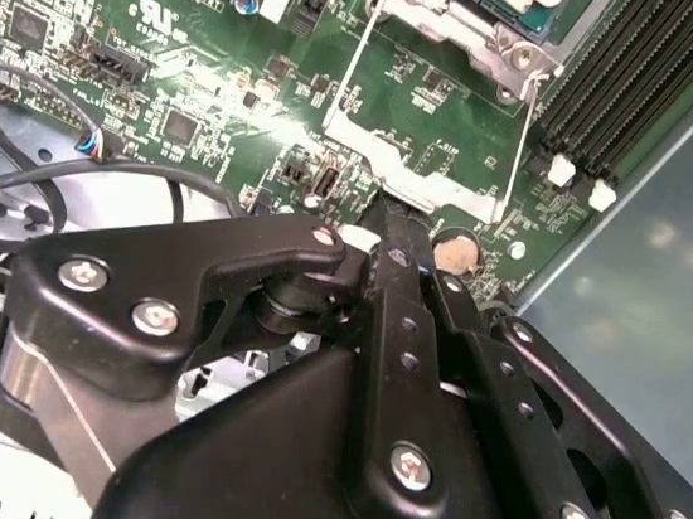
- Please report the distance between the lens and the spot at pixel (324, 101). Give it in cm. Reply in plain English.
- Maybe 18.5 cm.
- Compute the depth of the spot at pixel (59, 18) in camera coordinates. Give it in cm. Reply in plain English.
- It's roughly 17.2 cm from the lens.
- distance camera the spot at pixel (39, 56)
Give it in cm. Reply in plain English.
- About 17.9 cm.
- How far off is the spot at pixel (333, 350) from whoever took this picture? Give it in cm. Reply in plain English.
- Approximately 8.7 cm.
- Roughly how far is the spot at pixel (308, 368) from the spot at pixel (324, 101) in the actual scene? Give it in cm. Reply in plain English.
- I'd say 13.0 cm.
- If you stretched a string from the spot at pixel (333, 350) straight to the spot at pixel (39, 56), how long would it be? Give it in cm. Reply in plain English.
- I'd say 16.8 cm.
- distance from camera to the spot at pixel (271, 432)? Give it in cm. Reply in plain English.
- Its depth is about 6.5 cm.
